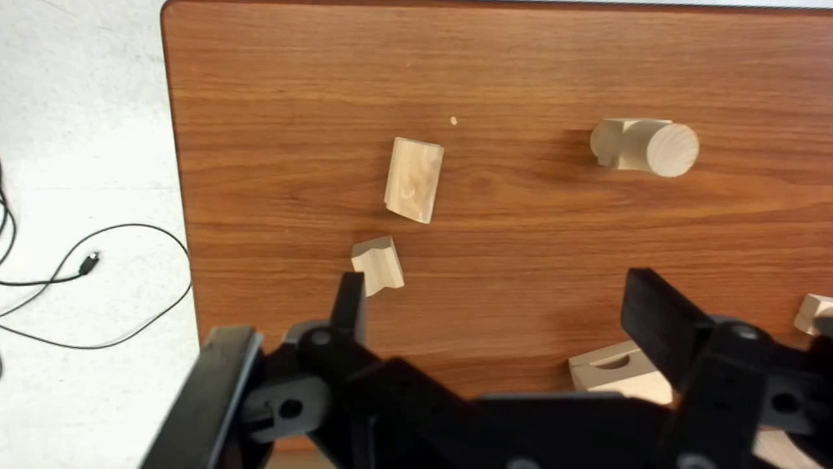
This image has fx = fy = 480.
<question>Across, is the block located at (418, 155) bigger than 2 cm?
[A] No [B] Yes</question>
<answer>[B] Yes</answer>
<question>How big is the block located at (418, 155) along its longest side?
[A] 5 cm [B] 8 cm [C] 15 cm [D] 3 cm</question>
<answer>[A] 5 cm</answer>
